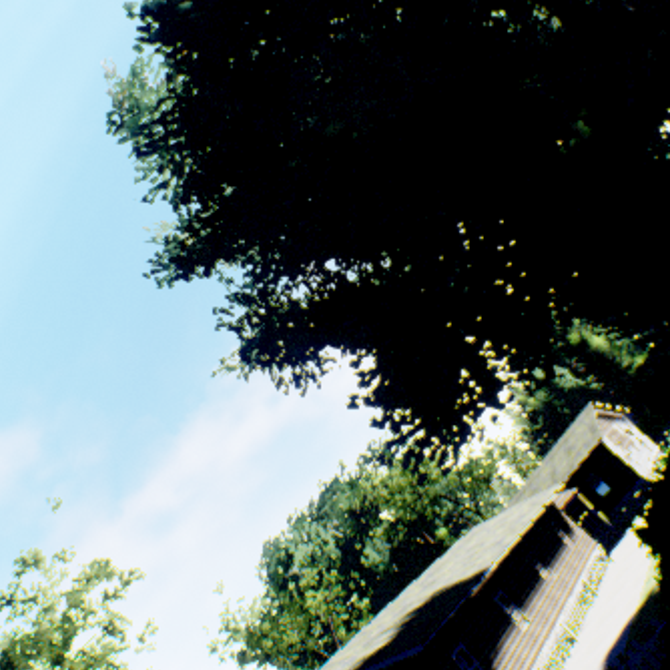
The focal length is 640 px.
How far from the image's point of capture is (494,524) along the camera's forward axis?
40.1m

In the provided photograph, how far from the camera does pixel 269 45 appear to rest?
1724 cm

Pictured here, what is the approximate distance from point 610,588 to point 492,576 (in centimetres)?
659

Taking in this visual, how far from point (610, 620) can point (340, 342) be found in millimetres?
15269

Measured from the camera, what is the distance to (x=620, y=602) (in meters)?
28.8

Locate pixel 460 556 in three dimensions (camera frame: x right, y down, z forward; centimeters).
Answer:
(649, 1098, 3590)

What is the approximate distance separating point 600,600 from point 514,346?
1542cm

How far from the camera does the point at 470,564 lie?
3203 centimetres

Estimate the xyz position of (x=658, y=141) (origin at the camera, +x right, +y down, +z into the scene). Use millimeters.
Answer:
(13835, -8354, 26307)

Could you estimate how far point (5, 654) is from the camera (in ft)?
86.3

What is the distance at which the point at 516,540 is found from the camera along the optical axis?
115ft

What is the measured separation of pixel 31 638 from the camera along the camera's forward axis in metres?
26.5

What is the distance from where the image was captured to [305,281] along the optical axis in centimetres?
2522

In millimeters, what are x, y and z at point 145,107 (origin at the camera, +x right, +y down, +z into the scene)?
(-7200, -8708, 23174)

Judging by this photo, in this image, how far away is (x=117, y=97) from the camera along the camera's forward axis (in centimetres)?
2707
